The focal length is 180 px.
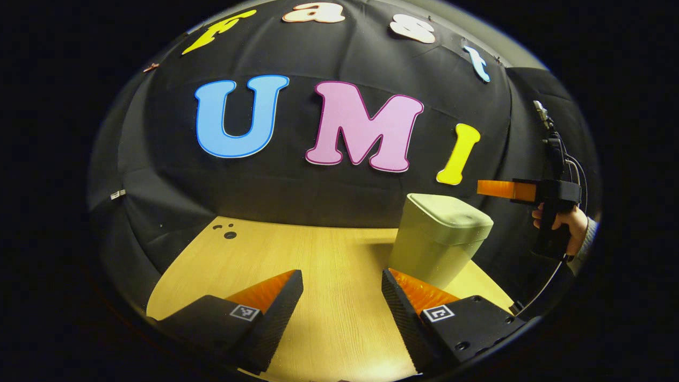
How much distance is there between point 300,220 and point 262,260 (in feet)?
0.80

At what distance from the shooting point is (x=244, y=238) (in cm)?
56.8

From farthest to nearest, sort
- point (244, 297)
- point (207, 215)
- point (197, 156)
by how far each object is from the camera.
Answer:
point (207, 215), point (197, 156), point (244, 297)

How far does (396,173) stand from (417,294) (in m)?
0.52

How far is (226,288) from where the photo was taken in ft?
1.06

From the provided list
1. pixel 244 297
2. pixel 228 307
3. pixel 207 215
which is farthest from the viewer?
pixel 207 215

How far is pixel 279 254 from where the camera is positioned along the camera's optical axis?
1.701 ft

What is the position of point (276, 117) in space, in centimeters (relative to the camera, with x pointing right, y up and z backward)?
(-18.1, 24.2, -43.2)

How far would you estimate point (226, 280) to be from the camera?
0.35m

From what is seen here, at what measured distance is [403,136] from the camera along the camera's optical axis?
496 mm

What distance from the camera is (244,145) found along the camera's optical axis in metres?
0.46

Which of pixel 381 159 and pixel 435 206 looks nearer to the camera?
pixel 435 206

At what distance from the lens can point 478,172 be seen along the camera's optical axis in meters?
0.60

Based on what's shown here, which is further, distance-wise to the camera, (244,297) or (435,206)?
(435,206)

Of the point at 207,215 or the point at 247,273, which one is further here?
the point at 207,215

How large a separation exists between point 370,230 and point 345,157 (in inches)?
15.97

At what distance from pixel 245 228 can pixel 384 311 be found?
62.3cm

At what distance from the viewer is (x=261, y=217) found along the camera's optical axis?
636 millimetres

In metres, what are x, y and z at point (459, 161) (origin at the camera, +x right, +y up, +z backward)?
(0.455, 0.130, -0.534)

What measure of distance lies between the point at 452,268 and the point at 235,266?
24.38 inches

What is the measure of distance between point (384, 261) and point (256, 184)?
1.773 feet

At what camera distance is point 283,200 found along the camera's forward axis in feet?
1.97

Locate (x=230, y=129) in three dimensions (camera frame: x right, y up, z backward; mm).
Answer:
(-332, 218, -419)
